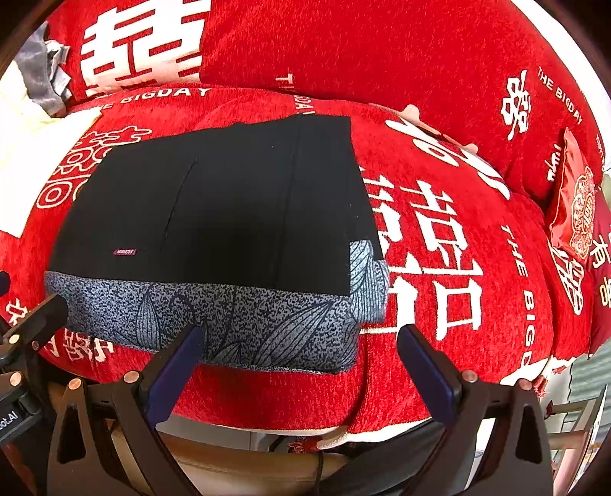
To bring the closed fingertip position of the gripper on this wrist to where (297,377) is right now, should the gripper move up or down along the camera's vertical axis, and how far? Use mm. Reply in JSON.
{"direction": "down", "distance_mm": 57}

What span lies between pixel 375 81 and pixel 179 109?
362 millimetres

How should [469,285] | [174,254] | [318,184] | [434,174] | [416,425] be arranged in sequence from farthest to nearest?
[434,174]
[469,285]
[416,425]
[318,184]
[174,254]

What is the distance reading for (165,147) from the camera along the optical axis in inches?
6.55

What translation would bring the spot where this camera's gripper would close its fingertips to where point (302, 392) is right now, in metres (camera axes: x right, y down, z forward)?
(0.001, 0.071, 0.041)

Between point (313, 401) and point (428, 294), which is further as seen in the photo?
point (428, 294)

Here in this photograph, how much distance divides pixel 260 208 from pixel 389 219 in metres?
0.15

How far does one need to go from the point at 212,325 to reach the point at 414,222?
228 millimetres

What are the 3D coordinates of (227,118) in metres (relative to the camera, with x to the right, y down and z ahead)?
(-0.115, -0.223, 0.308)

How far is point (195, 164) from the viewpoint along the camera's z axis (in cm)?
15.5

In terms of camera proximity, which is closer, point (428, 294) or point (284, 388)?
point (284, 388)

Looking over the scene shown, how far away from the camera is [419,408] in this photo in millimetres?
172

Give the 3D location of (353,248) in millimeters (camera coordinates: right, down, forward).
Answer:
(31, -7, 137)

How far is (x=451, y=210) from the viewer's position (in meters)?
0.27

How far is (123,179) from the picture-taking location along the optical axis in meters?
0.15

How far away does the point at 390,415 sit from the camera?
0.551ft

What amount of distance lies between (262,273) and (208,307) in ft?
0.11

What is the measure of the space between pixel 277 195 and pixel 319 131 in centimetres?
7.0

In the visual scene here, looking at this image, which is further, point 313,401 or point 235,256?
point 313,401

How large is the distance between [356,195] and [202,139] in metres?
0.14

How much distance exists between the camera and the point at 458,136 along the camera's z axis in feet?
1.29

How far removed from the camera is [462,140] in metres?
0.40

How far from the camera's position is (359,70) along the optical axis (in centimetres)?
31.3

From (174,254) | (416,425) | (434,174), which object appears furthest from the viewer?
(434,174)

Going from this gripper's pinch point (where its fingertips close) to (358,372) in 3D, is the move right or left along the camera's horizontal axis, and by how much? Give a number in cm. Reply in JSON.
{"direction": "right", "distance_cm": 4.6}

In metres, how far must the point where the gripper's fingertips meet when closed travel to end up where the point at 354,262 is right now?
0.05

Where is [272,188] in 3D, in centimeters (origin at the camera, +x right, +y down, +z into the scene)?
(-1.8, -4.7, 14.8)
